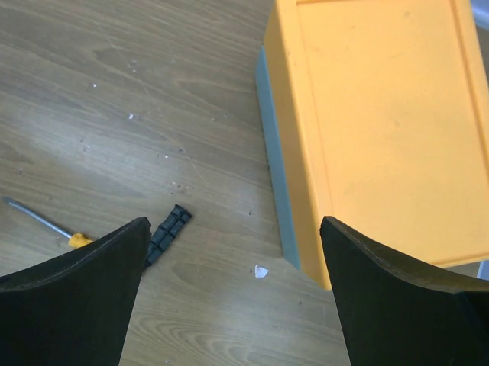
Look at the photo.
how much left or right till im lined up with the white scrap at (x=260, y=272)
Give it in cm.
Right: 2.4 cm.
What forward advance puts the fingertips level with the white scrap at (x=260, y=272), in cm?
6.9 cm.
